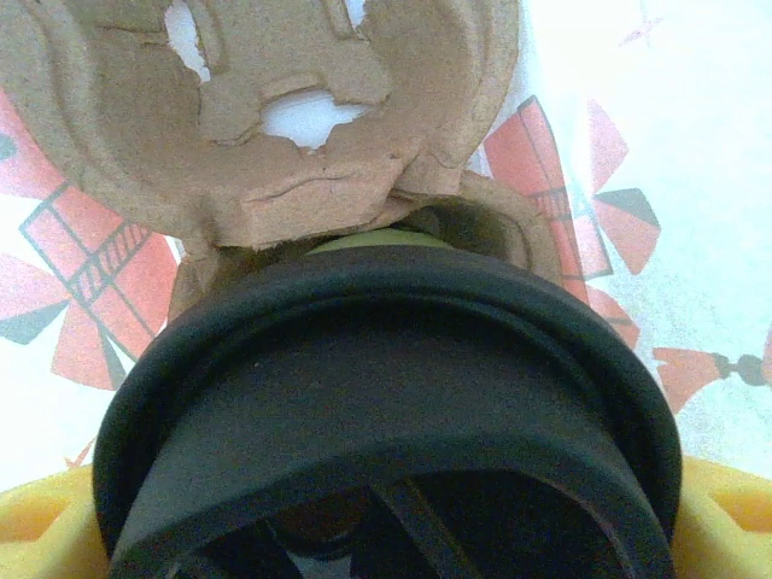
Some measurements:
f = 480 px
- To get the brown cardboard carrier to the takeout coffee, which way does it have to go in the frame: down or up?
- down
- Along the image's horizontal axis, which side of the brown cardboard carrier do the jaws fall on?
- right
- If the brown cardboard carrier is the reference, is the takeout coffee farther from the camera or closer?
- closer
